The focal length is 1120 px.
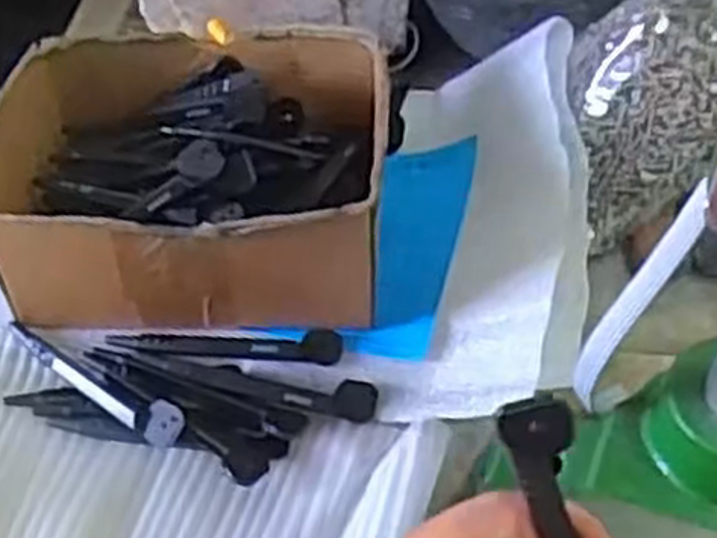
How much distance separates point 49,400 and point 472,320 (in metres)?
0.177

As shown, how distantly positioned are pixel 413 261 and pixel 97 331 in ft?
0.464

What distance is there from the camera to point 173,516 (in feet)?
1.364

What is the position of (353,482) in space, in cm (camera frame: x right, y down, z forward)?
(-0.2, 8.2, 42.8)

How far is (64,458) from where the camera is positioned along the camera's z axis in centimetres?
43.6

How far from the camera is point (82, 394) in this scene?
1.478 ft

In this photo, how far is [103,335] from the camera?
0.469m

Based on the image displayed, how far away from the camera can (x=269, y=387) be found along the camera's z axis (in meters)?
0.449

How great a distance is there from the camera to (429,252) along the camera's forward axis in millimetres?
498

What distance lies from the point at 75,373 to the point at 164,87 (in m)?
0.144

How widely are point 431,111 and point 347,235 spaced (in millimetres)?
147

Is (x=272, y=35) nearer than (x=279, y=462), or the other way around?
(x=279, y=462)

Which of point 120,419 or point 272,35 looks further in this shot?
point 272,35

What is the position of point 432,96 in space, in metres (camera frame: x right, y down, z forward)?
(0.035, -0.082, 0.560)

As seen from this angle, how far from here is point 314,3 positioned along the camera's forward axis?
0.582 meters

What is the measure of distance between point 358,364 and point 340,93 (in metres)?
0.132

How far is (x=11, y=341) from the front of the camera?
47.3 cm

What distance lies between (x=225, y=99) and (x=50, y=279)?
0.111 meters

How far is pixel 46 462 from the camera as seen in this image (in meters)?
0.434

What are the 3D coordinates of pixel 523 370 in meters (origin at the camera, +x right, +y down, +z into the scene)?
(0.063, 0.039, 0.433)
